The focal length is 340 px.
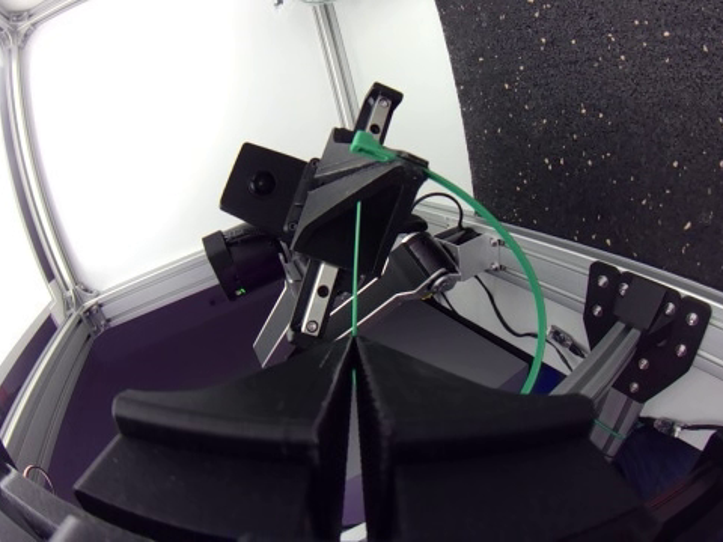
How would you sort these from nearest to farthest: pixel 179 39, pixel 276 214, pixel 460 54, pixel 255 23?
pixel 276 214 < pixel 460 54 < pixel 179 39 < pixel 255 23

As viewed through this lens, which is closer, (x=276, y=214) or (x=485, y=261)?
(x=276, y=214)

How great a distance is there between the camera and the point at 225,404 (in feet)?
0.155

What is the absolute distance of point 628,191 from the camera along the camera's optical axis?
0.268m

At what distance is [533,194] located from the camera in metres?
0.394

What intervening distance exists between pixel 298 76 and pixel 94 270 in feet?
2.131

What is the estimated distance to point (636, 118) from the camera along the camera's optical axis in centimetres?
22.5

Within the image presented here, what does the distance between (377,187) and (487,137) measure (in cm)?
38.0

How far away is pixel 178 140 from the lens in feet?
2.022

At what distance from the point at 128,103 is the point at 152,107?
0.060m

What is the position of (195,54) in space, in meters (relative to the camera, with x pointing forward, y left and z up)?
(0.565, 0.359, 0.461)

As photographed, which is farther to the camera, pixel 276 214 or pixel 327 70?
pixel 327 70

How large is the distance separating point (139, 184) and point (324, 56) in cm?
51.1

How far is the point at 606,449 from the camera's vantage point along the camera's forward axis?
367 millimetres

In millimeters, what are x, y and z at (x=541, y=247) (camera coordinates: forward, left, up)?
(390, -227, 27)

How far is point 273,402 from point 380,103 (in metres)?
0.191

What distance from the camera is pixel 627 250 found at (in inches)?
11.59

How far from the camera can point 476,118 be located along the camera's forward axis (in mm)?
424

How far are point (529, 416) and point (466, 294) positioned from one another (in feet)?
2.063

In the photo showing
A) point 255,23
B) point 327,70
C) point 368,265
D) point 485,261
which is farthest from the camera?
point 327,70

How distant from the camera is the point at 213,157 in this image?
66.2cm

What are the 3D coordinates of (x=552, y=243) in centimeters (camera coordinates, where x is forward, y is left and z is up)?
(38.1, -23.8, 3.2)

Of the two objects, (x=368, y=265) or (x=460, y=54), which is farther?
(x=460, y=54)
